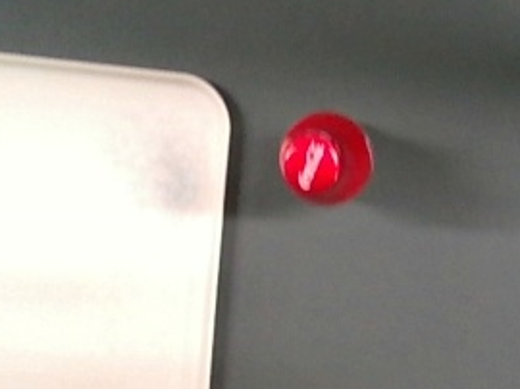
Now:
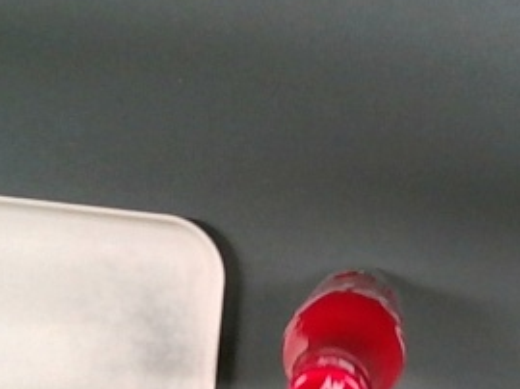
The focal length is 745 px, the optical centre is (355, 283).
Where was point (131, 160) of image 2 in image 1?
[152, 30]
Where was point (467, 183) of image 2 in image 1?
[427, 49]
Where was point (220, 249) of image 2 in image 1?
[227, 103]
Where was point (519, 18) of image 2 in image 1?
out of view
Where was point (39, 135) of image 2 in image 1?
[74, 9]
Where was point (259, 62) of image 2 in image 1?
out of view
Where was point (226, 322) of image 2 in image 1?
[231, 166]
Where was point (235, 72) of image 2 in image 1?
out of view
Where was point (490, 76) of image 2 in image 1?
out of view
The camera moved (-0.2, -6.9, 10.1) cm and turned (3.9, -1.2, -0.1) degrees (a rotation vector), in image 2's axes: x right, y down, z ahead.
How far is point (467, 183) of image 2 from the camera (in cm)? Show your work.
Match in image 1: (427, 49)
Lens distortion: small
With the camera's turn undone = (427, 49) rotated by (-3.9, 1.2, 0.1) degrees = (442, 103)
Disparity in y = 103 - 183 = -80 px
Pixels from centre = 103 - 283 = -180 px
Depth = (focal length * move down - pixels from centre * move ahead) / disparity = (745 * (-6.9) - (-180) * 10.1) / (-80) = (-5140.5 - (-1818)) / (-80) = -3322.5 / (-80) = 41.5 cm
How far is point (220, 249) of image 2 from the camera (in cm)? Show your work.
Match in image 1: (227, 103)
Lens distortion: small
With the camera's turn undone = (227, 103) rotated by (-3.9, 1.2, 0.1) degrees = (245, 156)
Disparity in y = 156 - 249 = -93 px
Pixels from centre = 156 - 283 = -127 px
Depth = (focal length * move down - pixels from centre * move ahead) / disparity = (745 * (-6.9) - (-127) * 10.1) / (-93) = (-5140.5 - (-1282.7)) / (-93) = -3857.8 / (-93) = 41.5 cm
